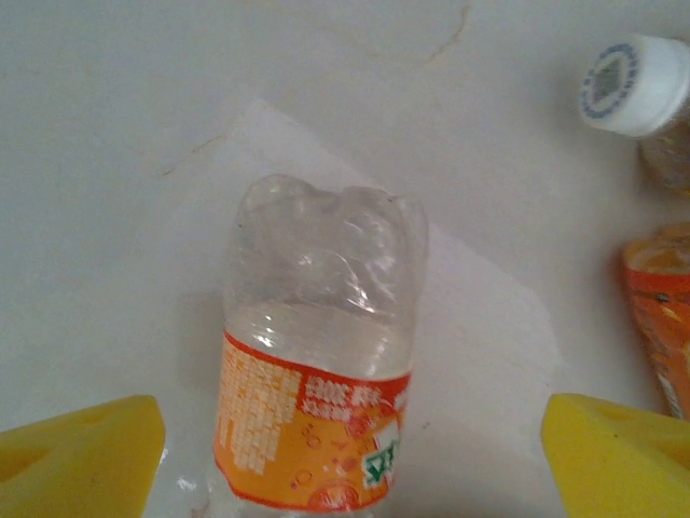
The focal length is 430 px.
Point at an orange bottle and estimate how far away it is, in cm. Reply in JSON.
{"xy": [658, 313], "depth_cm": 14.7}
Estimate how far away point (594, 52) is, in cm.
17.3
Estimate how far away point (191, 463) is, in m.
0.156
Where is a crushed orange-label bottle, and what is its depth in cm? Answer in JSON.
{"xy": [313, 410], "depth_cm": 10.6}
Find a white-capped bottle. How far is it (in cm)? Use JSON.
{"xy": [635, 83], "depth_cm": 13.0}
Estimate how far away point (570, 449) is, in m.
0.084
